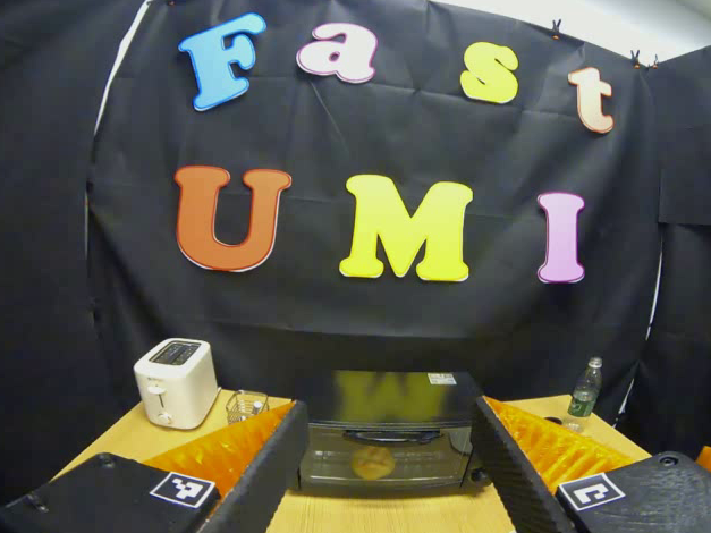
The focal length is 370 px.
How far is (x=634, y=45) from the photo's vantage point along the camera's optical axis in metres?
0.889

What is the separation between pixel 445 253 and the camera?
3.094ft

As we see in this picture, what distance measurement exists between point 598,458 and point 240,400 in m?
0.728

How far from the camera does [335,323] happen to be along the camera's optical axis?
36.27 inches

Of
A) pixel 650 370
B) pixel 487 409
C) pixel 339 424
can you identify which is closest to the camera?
pixel 487 409

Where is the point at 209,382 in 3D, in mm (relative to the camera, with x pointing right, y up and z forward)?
(-334, -295, 731)

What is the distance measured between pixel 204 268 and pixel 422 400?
666mm

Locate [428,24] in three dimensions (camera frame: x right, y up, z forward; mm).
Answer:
(200, 861, 882)

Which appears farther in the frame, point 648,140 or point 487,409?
point 648,140

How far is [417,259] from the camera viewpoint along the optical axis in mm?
945

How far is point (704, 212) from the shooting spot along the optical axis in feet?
2.244

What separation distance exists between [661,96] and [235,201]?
1475 millimetres

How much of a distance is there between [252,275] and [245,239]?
10.4cm

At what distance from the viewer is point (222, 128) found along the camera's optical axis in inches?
34.23

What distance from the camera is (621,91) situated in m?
0.860

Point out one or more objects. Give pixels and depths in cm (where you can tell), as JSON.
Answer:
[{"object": "water bottle", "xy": [582, 389]}, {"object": "white toaster", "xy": [175, 383], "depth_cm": 58.3}, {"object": "black electric oven", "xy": [387, 432], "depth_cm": 43.6}]

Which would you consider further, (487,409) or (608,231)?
(608,231)

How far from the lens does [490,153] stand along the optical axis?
938 mm
